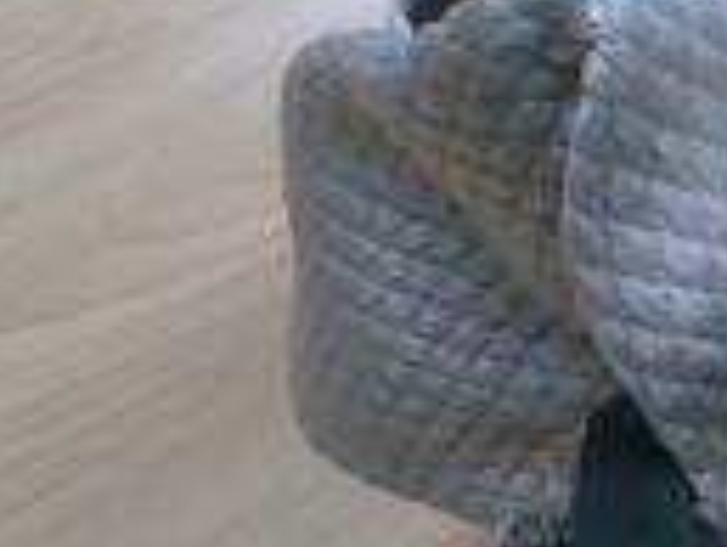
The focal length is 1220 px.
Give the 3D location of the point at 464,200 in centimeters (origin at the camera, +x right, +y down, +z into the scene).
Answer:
(0.9, -0.6, 10.1)

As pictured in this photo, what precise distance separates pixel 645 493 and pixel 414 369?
32mm

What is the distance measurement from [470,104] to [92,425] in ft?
0.442

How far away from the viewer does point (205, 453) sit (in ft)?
0.676

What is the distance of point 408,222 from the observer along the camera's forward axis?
10.8cm

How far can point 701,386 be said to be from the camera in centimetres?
8.7

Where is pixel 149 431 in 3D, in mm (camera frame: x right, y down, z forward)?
(-34, 26, 211)

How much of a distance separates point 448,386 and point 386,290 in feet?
0.035

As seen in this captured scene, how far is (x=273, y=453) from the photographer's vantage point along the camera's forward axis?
0.204 metres

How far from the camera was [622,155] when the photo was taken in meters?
0.088

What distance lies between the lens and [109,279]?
0.764ft

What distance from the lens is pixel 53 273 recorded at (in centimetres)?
23.5

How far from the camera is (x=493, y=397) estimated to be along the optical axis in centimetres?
11.3

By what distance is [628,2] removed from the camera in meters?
0.085

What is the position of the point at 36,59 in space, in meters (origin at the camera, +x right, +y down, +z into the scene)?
(-0.063, -0.042, 0.274)

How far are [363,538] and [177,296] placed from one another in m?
0.061
